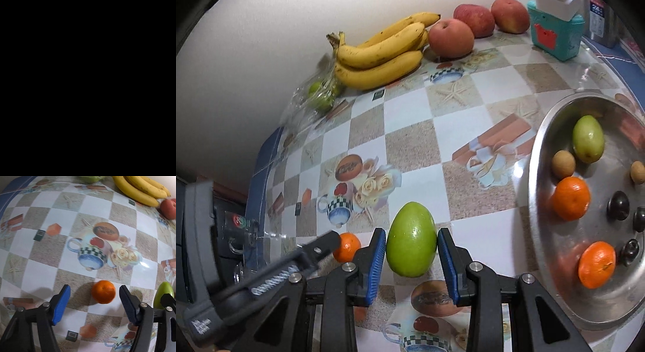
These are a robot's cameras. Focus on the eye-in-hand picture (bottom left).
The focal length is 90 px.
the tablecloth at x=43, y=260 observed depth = 150 mm.
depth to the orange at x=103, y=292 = 123 mm.
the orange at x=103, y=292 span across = 36 mm.
